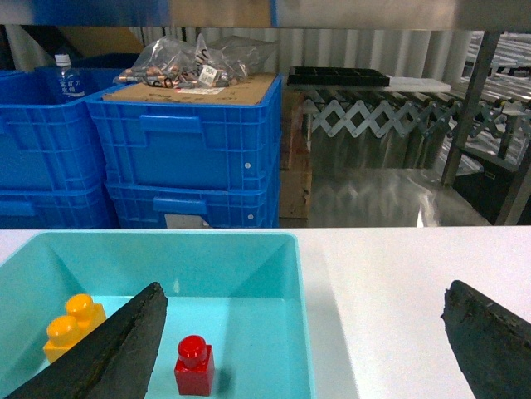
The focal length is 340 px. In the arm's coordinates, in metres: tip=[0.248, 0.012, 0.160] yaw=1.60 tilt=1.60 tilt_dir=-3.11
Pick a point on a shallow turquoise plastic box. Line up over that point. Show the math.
Shallow turquoise plastic box: at (300, 316)
Spot straight below the gripper: below the picture
Error right in the picture ≈ 0.019 m
Error up in the picture ≈ 0.140 m
Picture right, in the arm's axes = (cos(yaw), sin(yaw)) = (cos(1.60), sin(1.60)) = (-0.029, 1.000)
Picture up, in the arm's axes = (-sin(yaw), cos(yaw)) = (-1.000, -0.029)
Move = error right × picture right + error up × picture up = 0.019 × (-0.029, 1.000) + 0.140 × (-1.000, -0.029) = (-0.141, 0.015) m
Goal = tip + move = (0.248, 0.012) + (-0.141, 0.015) = (0.107, 0.027) m
Length of the move = √((-0.141)² + 0.015²) = 0.142 m
Lined up before the move (within 0.02 m)? 0.142 ≥ 0.02, so no
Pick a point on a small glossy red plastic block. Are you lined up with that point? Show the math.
Small glossy red plastic block: at (194, 367)
Spot straight below the gripper: below the picture
Error right in the picture ≈ -0.077 m
Error up in the picture ≈ 0.122 m
Picture right, in the arm's axes = (cos(yaw), sin(yaw)) = (cos(1.60), sin(1.60)) = (-0.029, 1.000)
Picture up, in the arm's axes = (-sin(yaw), cos(yaw)) = (-1.000, -0.029)
Move = error right × picture right + error up × picture up = -0.077 × (-0.029, 1.000) + 0.122 × (-1.000, -0.029) = (-0.120, -0.081) m
Goal = tip + move = (0.248, 0.012) + (-0.120, -0.081) = (0.128, -0.069) m
Length of the move = √((-0.120)² + (-0.081)²) = 0.145 m
Lined up (within 0.02 m)? 0.145 ≥ 0.02, so no
